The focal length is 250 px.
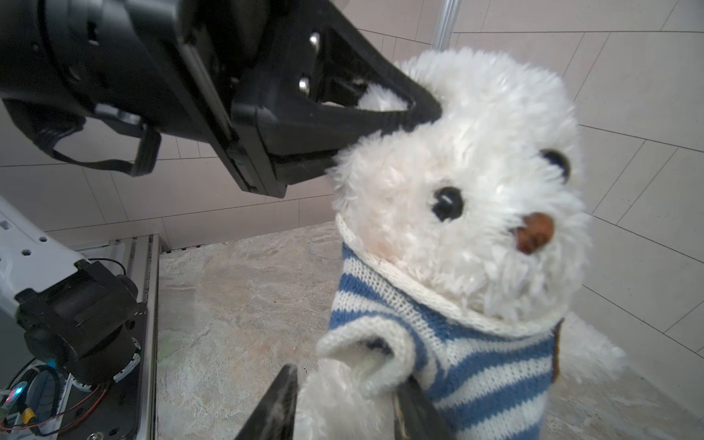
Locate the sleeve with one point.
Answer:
(366, 343)

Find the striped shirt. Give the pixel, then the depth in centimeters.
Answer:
[476,350], 9.2 centimeters

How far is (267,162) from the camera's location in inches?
4.49

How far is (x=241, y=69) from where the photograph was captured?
0.092 meters

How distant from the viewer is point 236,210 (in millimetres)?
638

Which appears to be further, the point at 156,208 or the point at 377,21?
the point at 377,21

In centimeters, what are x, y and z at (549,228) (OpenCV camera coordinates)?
(6.6, -0.3, 7.8)

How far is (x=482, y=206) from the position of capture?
87 millimetres

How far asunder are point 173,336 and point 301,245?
0.987 ft

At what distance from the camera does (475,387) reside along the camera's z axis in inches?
3.60

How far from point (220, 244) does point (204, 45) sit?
1.833 ft

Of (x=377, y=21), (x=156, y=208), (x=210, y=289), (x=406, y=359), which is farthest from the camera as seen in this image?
(x=377, y=21)

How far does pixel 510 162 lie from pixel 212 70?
10.7 centimetres

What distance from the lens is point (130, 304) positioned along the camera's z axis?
0.289 m

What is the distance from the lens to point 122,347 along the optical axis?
0.318 m

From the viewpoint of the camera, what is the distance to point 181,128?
4.43 inches

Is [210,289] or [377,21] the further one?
[377,21]

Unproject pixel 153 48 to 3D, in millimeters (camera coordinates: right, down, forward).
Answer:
(-52, -50, 70)

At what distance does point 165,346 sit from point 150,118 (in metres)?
0.383
